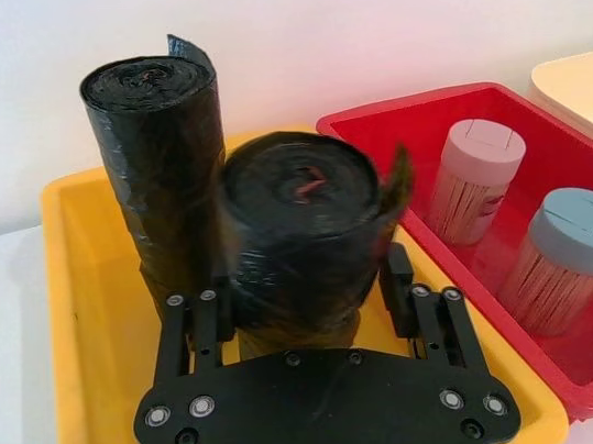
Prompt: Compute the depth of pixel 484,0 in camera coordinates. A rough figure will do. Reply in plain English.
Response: Measured from the camera, pixel 484,0 is 15 inches away.

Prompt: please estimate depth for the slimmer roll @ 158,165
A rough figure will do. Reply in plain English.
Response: The estimated depth of the slimmer roll @ 158,165 from the camera is 6 inches.

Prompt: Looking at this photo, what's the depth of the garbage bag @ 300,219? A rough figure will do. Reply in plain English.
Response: Along the camera's viewing axis, the garbage bag @ 300,219 is 5 inches out.

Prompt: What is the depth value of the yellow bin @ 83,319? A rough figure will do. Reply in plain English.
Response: The z-distance from the camera to the yellow bin @ 83,319 is 8 inches.

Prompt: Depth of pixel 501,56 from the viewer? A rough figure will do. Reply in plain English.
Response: Looking through the camera, pixel 501,56 is about 17 inches away.

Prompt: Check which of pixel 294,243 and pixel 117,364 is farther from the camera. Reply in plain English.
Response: Of the pair pixel 294,243 and pixel 117,364, the one farther out is pixel 117,364.

